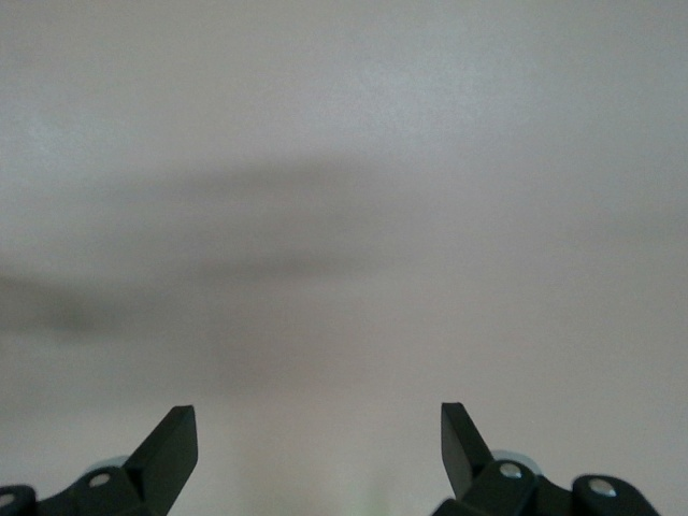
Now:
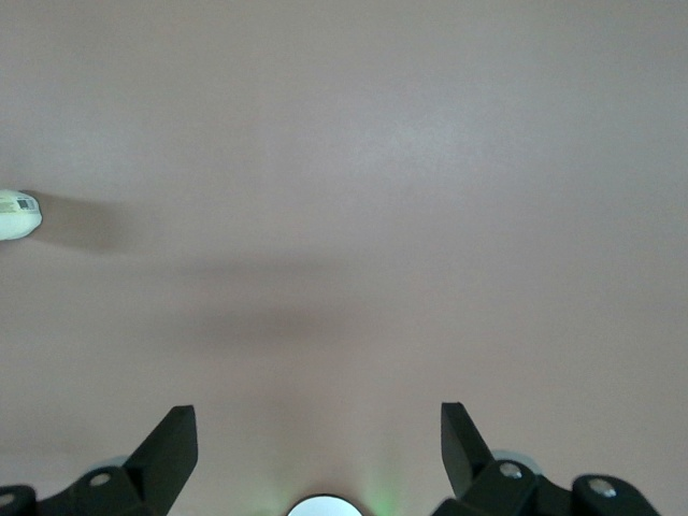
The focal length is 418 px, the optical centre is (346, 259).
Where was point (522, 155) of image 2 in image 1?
[515, 184]
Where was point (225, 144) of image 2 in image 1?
[142, 196]
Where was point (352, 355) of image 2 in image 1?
[324, 421]
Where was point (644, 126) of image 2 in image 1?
[669, 137]
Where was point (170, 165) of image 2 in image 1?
[78, 225]
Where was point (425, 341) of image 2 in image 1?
[407, 401]
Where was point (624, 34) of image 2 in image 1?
[647, 18]
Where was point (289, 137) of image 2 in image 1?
[221, 181]
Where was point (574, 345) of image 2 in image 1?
[579, 394]
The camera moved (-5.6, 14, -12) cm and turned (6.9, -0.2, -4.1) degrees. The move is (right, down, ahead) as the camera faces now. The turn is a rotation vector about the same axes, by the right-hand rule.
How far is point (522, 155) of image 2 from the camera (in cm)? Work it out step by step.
Same point in image 1: (515, 184)
Lens distortion: small
With the camera's turn undone = (515, 184) rotated by (-6.9, 0.2, 4.1) degrees = (518, 247)
Parallax in y = 247 - 155 = 92 px
Pixels from centre = 247 - 259 = -12 px
Depth = (focal length * move down - pixels from centre * move ahead) / parallax = (418 * 14 - (-12) * (-12)) / 92 = (5852 - 144) / 92 = 5708 / 92 = 62.0 cm
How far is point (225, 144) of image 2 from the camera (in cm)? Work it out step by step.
Same point in image 1: (142, 196)
Lens distortion: small
With the camera's turn undone = (142, 196) rotated by (-6.9, 0.2, 4.1) degrees = (150, 233)
Parallax in y = 233 - 144 = 89 px
Pixels from centre = 233 - 259 = -26 px
Depth = (focal length * move down - pixels from centre * move ahead) / parallax = (418 * 14 - (-26) * (-12)) / 89 = (5852 - 312) / 89 = 5540 / 89 = 62.2 cm
